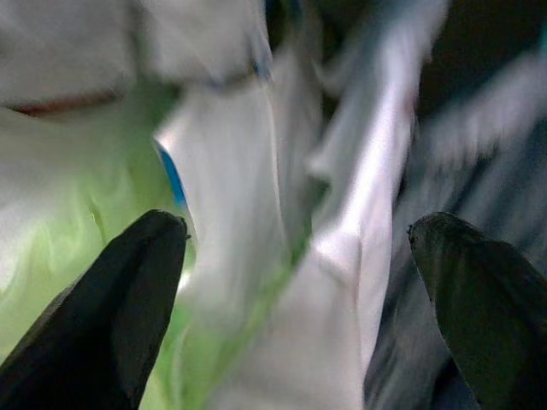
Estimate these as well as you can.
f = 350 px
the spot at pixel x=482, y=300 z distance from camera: 2.7 in
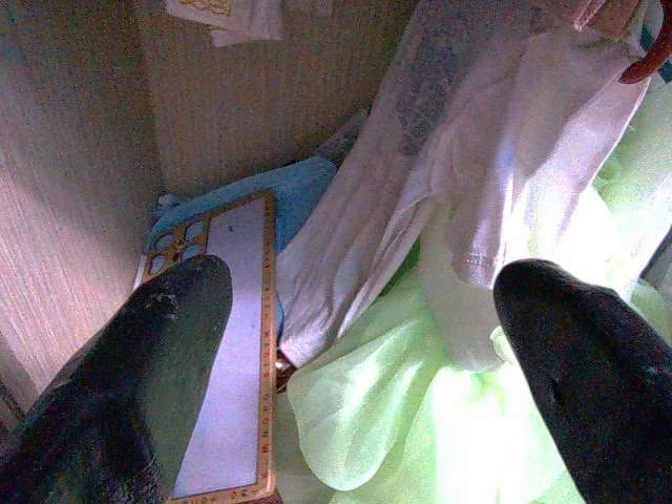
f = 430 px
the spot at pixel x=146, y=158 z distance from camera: 22.7 in
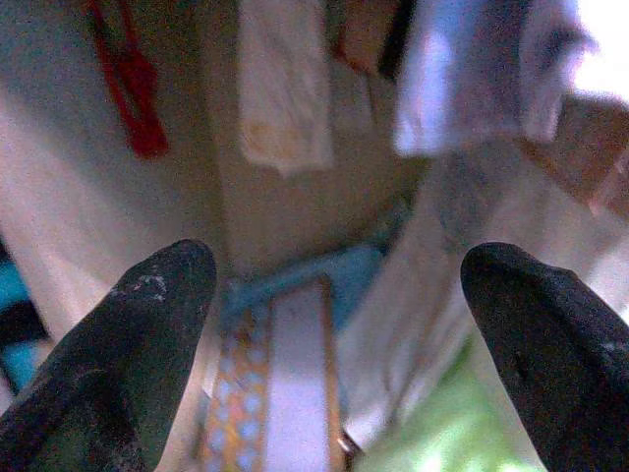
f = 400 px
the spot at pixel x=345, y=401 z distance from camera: 18.6 in
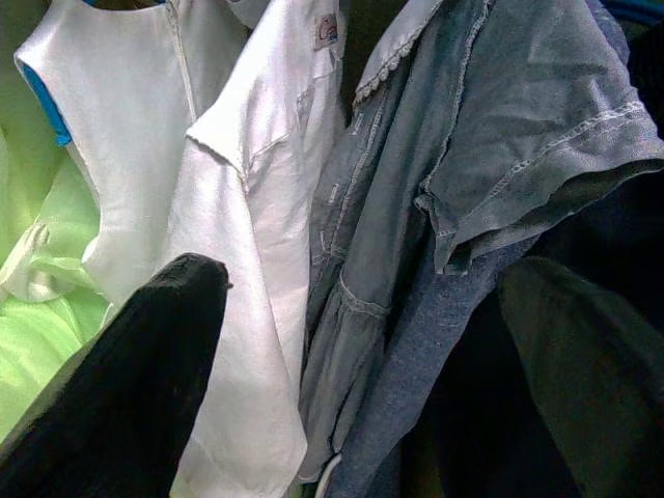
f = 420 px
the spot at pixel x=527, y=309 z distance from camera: 3.6 in
